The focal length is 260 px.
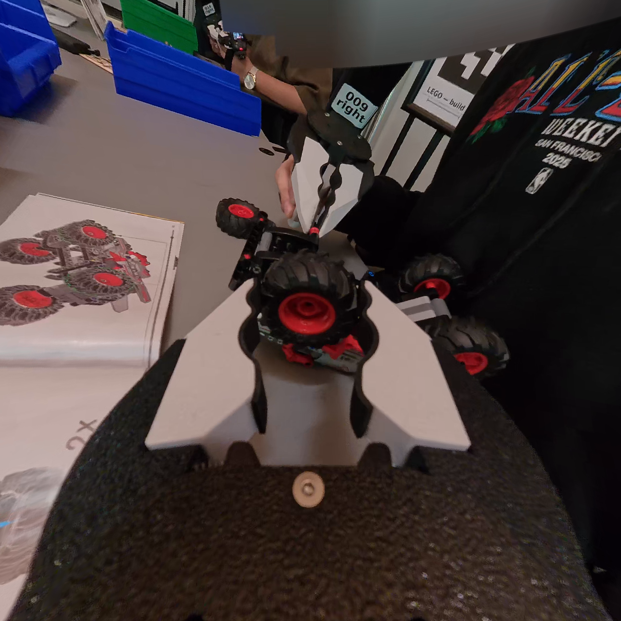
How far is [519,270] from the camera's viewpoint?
0.199 meters

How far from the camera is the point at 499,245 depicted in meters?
0.214

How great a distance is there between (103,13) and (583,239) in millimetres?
1333

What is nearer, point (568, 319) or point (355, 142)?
point (568, 319)

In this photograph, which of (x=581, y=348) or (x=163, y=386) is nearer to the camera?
(x=163, y=386)

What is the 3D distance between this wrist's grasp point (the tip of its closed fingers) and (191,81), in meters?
0.621

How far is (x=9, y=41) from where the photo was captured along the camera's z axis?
1.244 feet

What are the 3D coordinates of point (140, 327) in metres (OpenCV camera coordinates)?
(-0.117, 0.012, 0.179)

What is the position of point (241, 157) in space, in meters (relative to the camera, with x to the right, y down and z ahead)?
(-0.134, -0.298, 0.507)

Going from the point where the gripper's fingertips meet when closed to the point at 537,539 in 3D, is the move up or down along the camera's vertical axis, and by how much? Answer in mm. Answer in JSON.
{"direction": "down", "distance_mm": 56}

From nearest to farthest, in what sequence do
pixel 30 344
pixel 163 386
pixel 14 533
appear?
pixel 163 386, pixel 14 533, pixel 30 344

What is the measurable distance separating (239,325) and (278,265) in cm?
4.2

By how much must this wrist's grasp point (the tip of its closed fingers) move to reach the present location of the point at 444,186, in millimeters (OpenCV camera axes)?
(143, -118, 125)

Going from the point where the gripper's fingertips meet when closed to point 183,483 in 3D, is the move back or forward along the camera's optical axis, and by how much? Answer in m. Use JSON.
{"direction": "back", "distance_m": 0.102}

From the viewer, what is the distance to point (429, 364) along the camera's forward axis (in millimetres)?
83

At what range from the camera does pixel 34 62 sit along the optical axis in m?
0.329

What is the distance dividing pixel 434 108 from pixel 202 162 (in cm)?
64.8

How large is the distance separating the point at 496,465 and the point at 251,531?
53 millimetres

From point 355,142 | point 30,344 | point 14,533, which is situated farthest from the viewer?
point 355,142

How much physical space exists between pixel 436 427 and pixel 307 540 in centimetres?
4.0

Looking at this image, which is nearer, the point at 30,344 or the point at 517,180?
the point at 30,344

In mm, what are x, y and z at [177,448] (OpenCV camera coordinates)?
(-31, 32, 61)

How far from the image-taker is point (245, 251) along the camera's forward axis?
16.8cm

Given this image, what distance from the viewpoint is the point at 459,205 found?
0.839ft

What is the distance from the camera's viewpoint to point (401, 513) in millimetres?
47

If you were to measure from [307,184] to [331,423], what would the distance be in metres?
0.190

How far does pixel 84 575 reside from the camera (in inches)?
1.60
